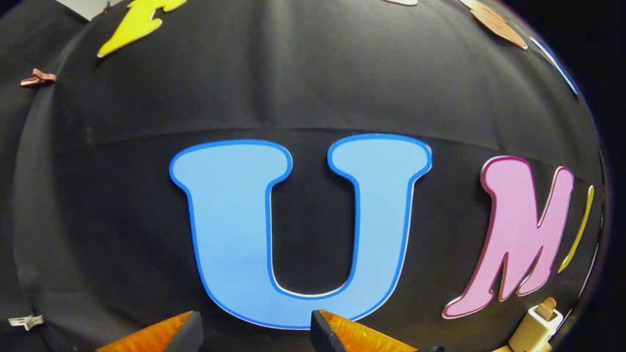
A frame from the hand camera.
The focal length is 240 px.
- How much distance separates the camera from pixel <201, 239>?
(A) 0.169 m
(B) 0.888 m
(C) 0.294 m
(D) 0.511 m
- (C)
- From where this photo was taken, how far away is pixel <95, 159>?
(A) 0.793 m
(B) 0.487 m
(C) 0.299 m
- (C)
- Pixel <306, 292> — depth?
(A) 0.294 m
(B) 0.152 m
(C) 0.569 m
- (A)
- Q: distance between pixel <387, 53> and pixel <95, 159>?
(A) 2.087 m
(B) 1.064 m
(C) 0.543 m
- (C)
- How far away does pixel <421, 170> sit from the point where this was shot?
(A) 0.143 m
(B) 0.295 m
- (B)
